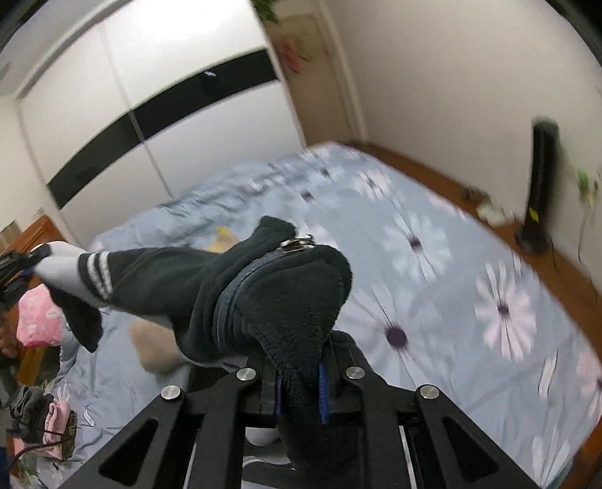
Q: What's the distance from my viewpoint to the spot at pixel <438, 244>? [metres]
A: 0.494 m
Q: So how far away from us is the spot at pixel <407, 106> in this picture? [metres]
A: 1.848 m
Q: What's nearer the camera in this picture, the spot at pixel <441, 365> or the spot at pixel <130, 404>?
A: the spot at pixel <441, 365>
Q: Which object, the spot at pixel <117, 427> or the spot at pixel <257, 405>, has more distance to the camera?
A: the spot at pixel <117, 427>
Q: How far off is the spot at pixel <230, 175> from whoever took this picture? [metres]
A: 1.095 m
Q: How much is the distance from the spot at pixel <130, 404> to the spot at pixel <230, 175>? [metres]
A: 1.007 m
